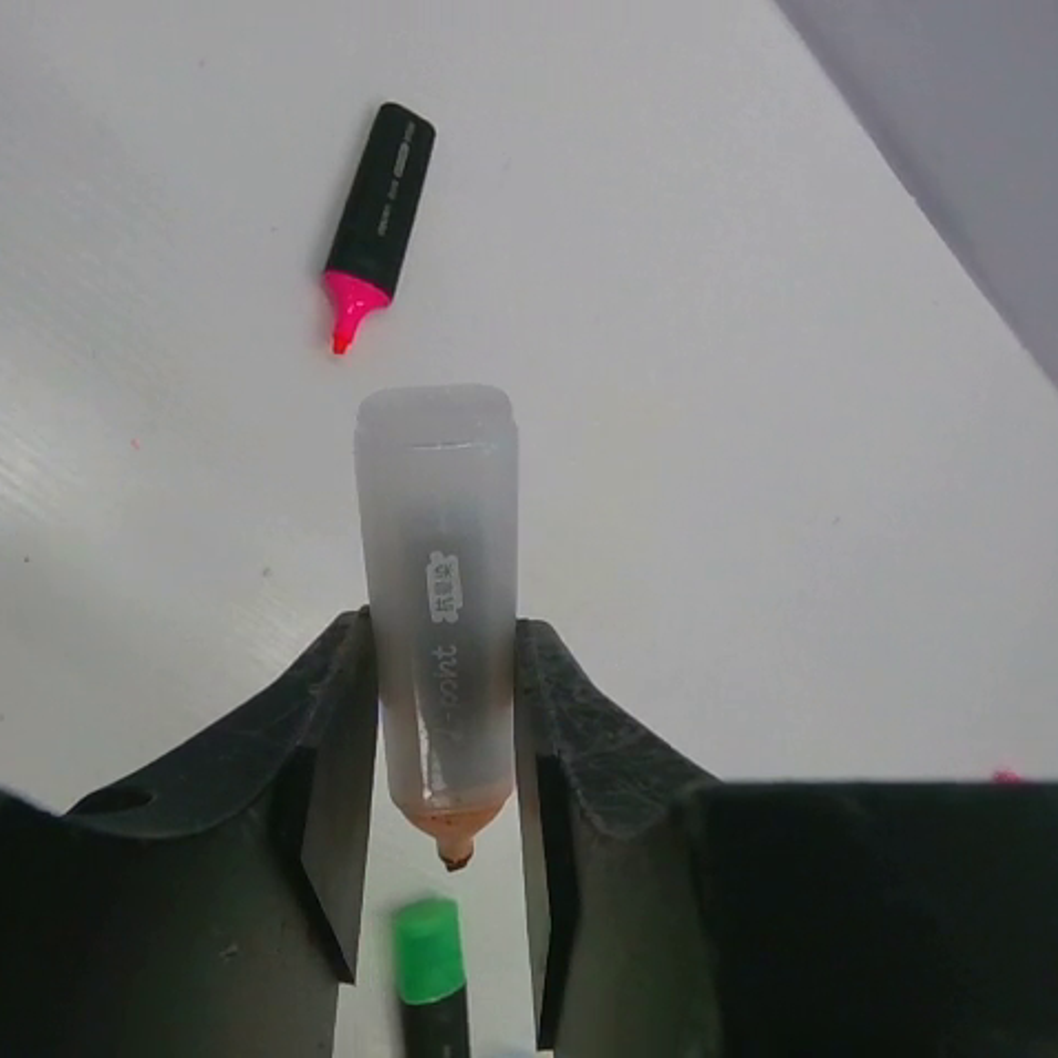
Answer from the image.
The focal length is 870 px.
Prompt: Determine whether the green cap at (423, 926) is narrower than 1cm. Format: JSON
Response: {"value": false}

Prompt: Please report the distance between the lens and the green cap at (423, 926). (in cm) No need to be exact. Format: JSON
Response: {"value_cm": 32}

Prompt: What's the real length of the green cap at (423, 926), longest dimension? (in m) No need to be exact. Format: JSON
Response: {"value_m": 0.04}

